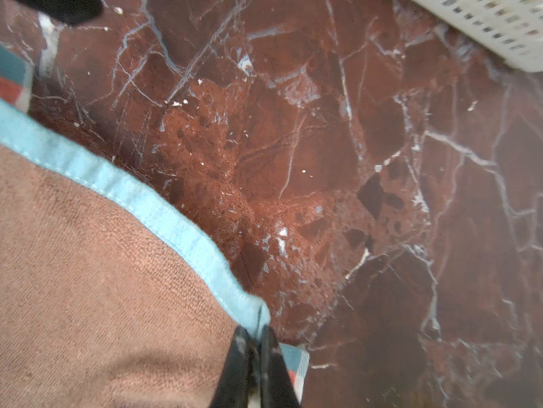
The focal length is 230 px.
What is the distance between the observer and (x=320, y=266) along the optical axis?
16.8 centimetres

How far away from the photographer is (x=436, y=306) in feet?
0.659

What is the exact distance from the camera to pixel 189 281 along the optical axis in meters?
0.106

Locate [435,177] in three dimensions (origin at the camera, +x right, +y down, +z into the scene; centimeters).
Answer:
(13.4, -2.1, 20.3)

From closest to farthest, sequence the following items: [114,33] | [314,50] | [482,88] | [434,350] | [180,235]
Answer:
[180,235] < [114,33] < [314,50] < [434,350] < [482,88]

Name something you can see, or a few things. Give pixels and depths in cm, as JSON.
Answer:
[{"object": "towel", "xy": [57, 264], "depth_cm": 10.7}]

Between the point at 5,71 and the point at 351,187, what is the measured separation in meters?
0.211

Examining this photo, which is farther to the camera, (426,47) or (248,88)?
(426,47)

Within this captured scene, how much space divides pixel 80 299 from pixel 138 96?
11.1 centimetres

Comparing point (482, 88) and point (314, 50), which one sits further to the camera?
point (482, 88)

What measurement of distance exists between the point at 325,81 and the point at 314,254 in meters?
0.117

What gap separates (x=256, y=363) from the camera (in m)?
0.084

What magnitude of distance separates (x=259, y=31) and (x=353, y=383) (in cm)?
24.4

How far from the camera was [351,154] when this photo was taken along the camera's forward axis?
17.8cm

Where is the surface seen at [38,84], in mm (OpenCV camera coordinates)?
(-129, -62, 115)

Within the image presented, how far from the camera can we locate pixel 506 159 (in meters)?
0.230

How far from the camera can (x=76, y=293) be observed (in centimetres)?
11.1

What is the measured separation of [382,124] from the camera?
0.188 m
